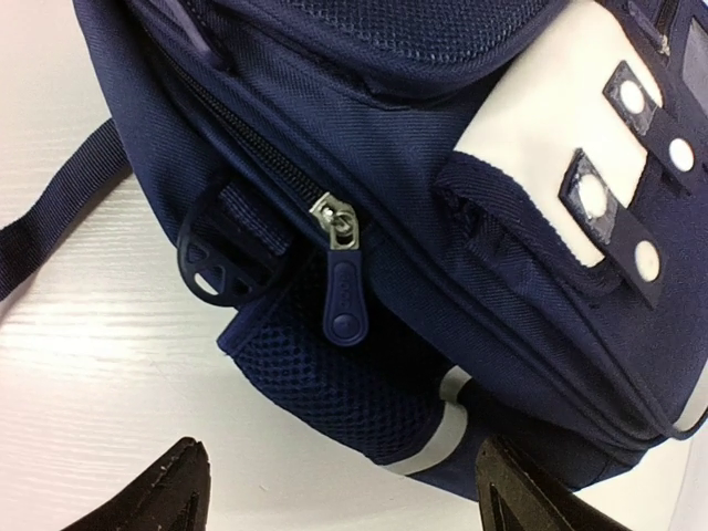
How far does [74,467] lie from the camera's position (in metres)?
0.124

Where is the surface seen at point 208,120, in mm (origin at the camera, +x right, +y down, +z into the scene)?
(-38, -41, 96)

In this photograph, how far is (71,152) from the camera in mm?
134

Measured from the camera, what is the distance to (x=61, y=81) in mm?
132

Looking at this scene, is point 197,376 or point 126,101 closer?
point 126,101

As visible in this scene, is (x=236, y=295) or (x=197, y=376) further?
(x=197, y=376)

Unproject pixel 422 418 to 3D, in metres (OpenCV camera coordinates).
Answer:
(0.024, 0.049, 0.114)

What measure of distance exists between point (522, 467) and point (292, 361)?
6.9cm

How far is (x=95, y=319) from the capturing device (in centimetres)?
13.4

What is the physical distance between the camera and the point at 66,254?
0.132m

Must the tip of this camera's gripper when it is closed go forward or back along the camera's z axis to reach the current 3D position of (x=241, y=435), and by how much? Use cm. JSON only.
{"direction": "forward", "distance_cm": 5.5}

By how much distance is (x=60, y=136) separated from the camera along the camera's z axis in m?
0.132

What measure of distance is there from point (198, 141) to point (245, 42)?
0.032 m

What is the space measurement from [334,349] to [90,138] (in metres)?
0.133

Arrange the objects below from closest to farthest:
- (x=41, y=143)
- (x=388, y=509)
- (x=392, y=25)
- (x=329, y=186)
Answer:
1. (x=392, y=25)
2. (x=329, y=186)
3. (x=41, y=143)
4. (x=388, y=509)

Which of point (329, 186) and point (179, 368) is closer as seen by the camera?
point (329, 186)

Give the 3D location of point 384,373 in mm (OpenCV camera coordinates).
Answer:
(12, 33, 116)

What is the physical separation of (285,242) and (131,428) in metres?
0.111

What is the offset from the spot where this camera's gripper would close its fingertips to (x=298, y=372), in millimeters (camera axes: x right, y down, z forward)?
(-16, -20, 16)

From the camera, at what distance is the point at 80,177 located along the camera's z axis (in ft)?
0.426

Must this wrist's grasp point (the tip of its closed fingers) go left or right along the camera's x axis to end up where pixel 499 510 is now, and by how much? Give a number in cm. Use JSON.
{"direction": "right", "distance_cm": 3.5}

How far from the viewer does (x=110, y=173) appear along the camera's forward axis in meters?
0.136

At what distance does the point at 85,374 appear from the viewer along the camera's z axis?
0.429 feet

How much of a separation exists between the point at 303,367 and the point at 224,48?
9.1 cm

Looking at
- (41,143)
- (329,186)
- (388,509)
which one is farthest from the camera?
(388,509)

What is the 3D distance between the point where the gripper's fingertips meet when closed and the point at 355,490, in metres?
0.088

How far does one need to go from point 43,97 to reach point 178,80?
105 mm
